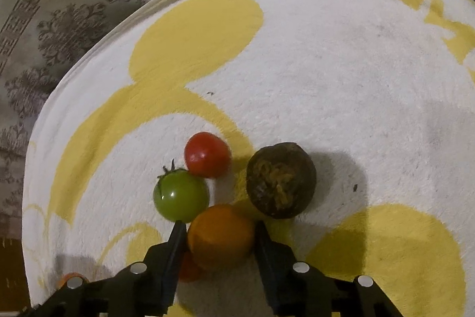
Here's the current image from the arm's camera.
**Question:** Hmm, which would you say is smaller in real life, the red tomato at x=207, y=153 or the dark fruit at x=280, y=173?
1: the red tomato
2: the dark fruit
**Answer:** 1

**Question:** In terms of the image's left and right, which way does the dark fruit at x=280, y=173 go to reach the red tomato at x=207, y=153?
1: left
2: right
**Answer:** 1

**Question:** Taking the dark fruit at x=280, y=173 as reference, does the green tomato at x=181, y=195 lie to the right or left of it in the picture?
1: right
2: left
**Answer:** 2

